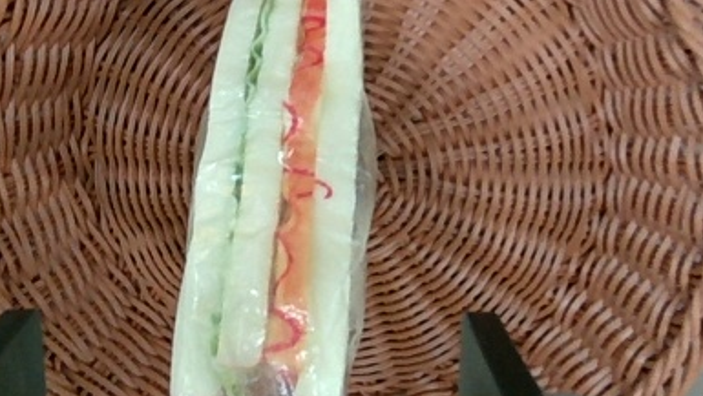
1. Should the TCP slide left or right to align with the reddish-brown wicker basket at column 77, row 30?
left
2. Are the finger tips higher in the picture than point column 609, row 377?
yes
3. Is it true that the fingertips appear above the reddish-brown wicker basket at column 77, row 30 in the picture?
no
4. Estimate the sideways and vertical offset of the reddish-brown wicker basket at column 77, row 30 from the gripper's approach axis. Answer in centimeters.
left 8.0, up 5.8
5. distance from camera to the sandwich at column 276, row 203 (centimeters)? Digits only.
21.3
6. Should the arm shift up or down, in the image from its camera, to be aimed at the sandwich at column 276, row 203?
up
